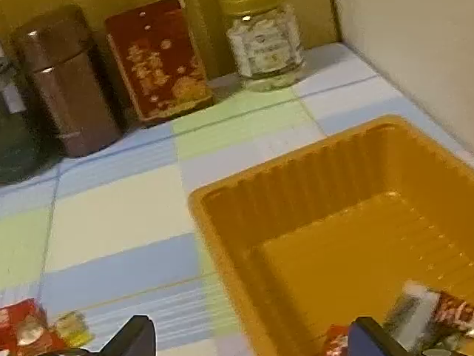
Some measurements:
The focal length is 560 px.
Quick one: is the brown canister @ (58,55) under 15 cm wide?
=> yes
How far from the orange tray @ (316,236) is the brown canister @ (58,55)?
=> about 42.6 cm
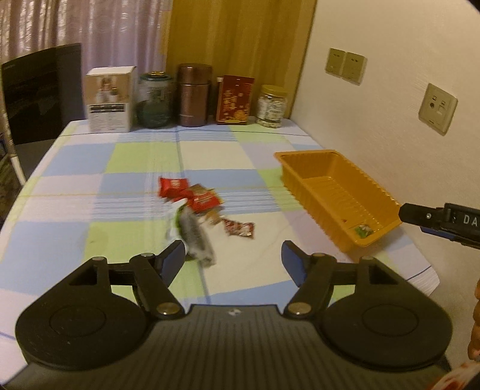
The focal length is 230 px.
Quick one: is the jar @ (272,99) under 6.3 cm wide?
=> no
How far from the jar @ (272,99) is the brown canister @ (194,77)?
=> about 27.1 cm
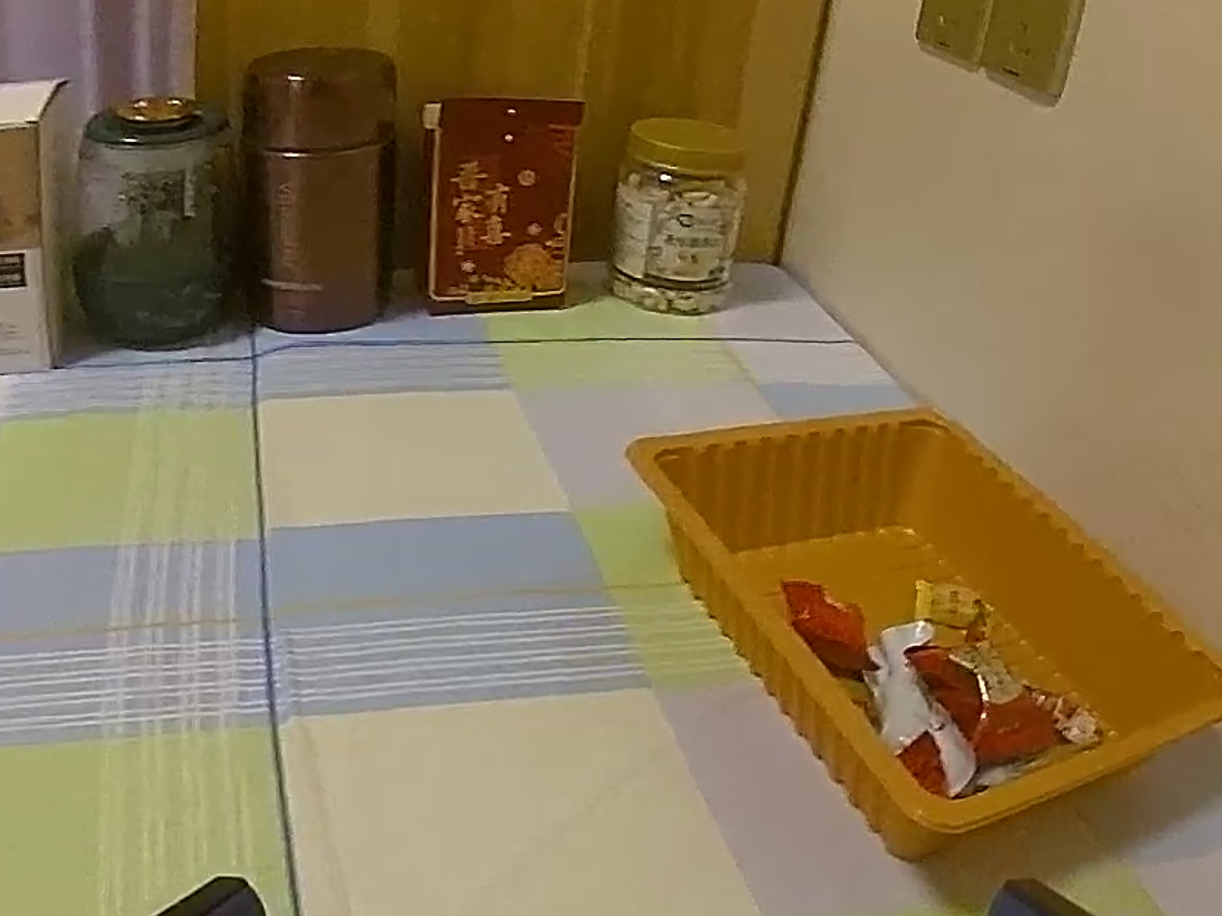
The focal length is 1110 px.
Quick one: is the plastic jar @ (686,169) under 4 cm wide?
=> no
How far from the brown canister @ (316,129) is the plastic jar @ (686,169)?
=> about 27.4 cm
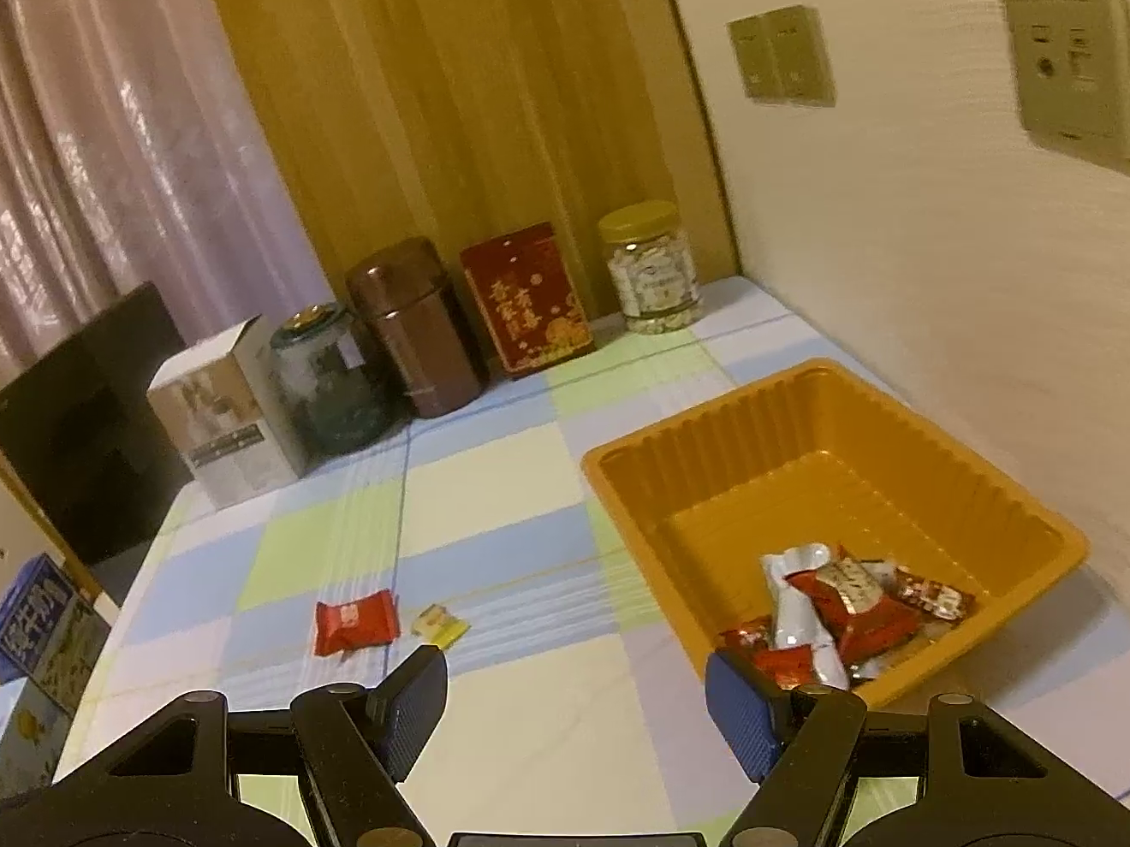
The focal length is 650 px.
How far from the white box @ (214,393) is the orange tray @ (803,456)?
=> about 61.1 cm
